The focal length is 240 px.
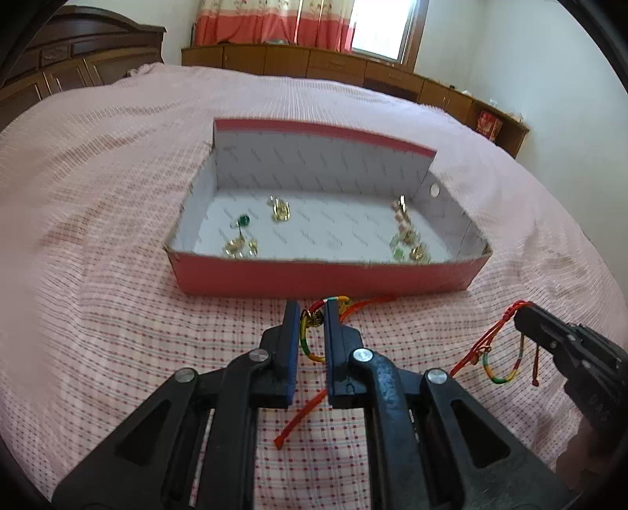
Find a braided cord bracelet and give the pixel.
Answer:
(310,345)

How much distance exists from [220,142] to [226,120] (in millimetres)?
30

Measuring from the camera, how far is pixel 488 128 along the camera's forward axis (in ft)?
5.31

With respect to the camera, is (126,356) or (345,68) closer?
(126,356)

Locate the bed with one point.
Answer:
[98,188]

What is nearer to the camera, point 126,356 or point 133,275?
point 126,356

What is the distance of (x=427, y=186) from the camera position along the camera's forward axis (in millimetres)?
298

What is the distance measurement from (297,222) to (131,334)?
193 millimetres

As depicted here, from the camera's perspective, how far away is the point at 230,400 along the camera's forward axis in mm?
57

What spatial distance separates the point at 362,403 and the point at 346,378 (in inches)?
0.41

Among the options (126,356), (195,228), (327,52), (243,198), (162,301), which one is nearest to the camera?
(126,356)

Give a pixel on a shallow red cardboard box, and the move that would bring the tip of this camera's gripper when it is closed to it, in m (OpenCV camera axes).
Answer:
[314, 279], offset (0.004, -0.017, 0.044)

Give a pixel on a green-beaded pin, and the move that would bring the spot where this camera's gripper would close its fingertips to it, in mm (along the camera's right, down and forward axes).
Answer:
(242, 222), offset (-69, -68, 115)

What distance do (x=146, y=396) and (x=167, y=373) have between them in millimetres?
23

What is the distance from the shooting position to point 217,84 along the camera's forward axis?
0.70 meters

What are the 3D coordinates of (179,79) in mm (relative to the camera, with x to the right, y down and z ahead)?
(-531, -717, 699)

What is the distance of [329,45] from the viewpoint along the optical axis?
1668 millimetres

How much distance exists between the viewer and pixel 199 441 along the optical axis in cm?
5.2

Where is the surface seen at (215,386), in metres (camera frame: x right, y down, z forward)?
(-0.030, 0.043, 0.066)

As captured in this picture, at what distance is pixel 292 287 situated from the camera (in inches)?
6.98

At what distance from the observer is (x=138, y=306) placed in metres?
0.15
